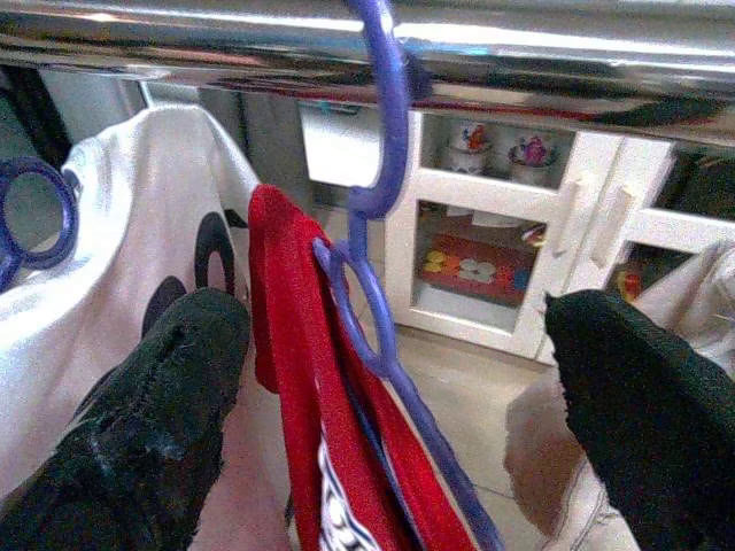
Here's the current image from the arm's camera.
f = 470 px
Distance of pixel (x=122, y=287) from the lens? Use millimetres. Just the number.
181
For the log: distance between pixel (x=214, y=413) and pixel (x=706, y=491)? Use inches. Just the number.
2.8
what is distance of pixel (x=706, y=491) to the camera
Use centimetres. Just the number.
6.2
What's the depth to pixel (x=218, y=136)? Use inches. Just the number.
10.5
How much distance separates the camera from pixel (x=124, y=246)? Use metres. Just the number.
0.182
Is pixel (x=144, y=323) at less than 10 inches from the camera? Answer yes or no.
Yes.
